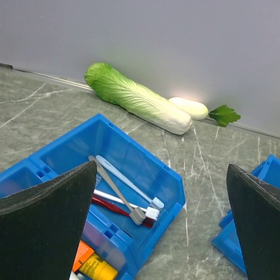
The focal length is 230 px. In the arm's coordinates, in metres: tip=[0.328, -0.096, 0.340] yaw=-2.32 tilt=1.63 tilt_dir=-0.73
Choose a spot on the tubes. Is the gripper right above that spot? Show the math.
Tubes: pixel (93, 264)
Spot straight below the gripper: (101, 272)
Error right in the picture ≈ -0.015 m
Error up in the picture ≈ 0.010 m
Picture right, in the arm's axes = (cos(yaw), sin(yaw)) = (cos(-2.32), sin(-2.32)) = (-0.681, -0.732)
Picture up, in the arm's axes = (-sin(yaw), cos(yaw)) = (0.732, -0.681)
Move = error right × picture right + error up × picture up = -0.015 × (-0.681, -0.732) + 0.010 × (0.732, -0.681) = (0.018, 0.004) m
Goal = tip + move = (0.328, -0.096) + (0.018, 0.004) = (0.346, -0.092) m
Distance to move = √(0.018² + 0.004²) = 0.018 m
Lined up (within 0.02 m)? 0.018 < 0.02, so yes
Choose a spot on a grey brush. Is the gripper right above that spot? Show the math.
Grey brush: pixel (115, 189)
Spot straight below the gripper: (101, 272)
Error right in the picture ≈ -0.001 m
Error up in the picture ≈ 0.152 m
Picture right, in the arm's axes = (cos(yaw), sin(yaw)) = (cos(-2.32), sin(-2.32)) = (-0.681, -0.732)
Picture up, in the arm's axes = (-sin(yaw), cos(yaw)) = (0.732, -0.681)
Move = error right × picture right + error up × picture up = -0.001 × (-0.681, -0.732) + 0.152 × (0.732, -0.681) = (0.112, -0.103) m
Goal = tip + move = (0.328, -0.096) + (0.112, -0.103) = (0.440, -0.199) m
Distance to move = √(0.112² + (-0.103)²) = 0.152 m
Lined up (within 0.02 m)? 0.152 ≥ 0.02, so no
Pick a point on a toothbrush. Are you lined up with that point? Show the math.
Toothbrush: pixel (127, 181)
Spot straight below the gripper: (101, 272)
Error right in the picture ≈ 0.020 m
Error up in the picture ≈ 0.181 m
Picture right, in the arm's axes = (cos(yaw), sin(yaw)) = (cos(-2.32), sin(-2.32)) = (-0.681, -0.732)
Picture up, in the arm's axes = (-sin(yaw), cos(yaw)) = (0.732, -0.681)
Move = error right × picture right + error up × picture up = 0.020 × (-0.681, -0.732) + 0.181 × (0.732, -0.681) = (0.119, -0.138) m
Goal = tip + move = (0.328, -0.096) + (0.119, -0.138) = (0.447, -0.234) m
Distance to move = √(0.119² + (-0.138)²) = 0.182 m
Lined up (within 0.02 m)? 0.182 ≥ 0.02, so no
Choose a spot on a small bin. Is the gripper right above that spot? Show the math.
Small bin: pixel (72, 145)
Spot straight below the gripper: (101, 272)
Error right in the picture ≈ -0.099 m
Error up in the picture ≈ 0.185 m
Picture right, in the arm's axes = (cos(yaw), sin(yaw)) = (cos(-2.32), sin(-2.32)) = (-0.681, -0.732)
Picture up, in the arm's axes = (-sin(yaw), cos(yaw)) = (0.732, -0.681)
Move = error right × picture right + error up × picture up = -0.099 × (-0.681, -0.732) + 0.185 × (0.732, -0.681) = (0.203, -0.054) m
Goal = tip + move = (0.328, -0.096) + (0.203, -0.054) = (0.531, -0.150) m
Distance to move = √(0.203² + (-0.054)²) = 0.210 m
Lined up (within 0.02 m)? 0.210 ≥ 0.02, so no
